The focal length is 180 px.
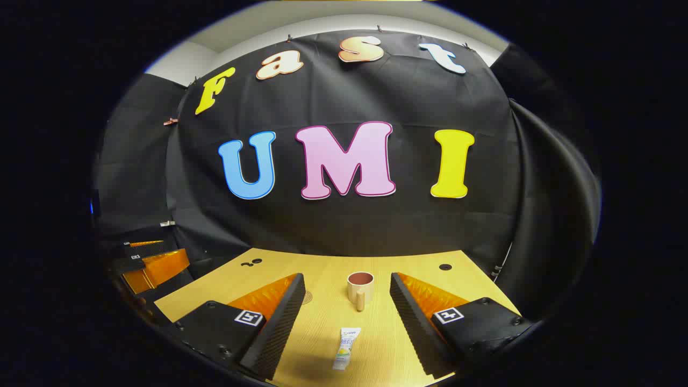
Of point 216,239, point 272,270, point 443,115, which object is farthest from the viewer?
point 216,239

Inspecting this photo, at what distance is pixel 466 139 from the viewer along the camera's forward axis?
54.4 cm

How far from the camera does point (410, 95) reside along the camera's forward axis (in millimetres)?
529

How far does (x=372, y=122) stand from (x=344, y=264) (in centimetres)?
67.2

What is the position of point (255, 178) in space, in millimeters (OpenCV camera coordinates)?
(-383, -96, 664)

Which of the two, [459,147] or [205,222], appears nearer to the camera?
[459,147]

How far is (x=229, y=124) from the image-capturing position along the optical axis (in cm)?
59.5

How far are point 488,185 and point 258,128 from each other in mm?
1039

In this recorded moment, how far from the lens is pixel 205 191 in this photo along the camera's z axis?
713mm

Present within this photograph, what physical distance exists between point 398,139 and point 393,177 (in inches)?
6.55

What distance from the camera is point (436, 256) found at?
0.69 metres

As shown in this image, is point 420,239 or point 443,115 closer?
point 443,115

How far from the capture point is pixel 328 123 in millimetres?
596

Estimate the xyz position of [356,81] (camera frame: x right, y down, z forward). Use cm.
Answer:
(4.4, -51.9, 53.8)

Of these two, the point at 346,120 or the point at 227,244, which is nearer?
the point at 346,120

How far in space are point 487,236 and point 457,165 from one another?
18.15 inches

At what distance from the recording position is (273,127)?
61.2 cm

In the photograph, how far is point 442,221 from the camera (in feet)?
2.16

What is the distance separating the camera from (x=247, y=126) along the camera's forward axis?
23.84 inches

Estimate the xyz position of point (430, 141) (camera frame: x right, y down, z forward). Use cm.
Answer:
(33.0, -24.8, 57.5)

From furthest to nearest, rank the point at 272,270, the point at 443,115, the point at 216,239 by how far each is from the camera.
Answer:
the point at 216,239 → the point at 272,270 → the point at 443,115

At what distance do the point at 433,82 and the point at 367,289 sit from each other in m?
0.88

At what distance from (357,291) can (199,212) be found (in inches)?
37.04
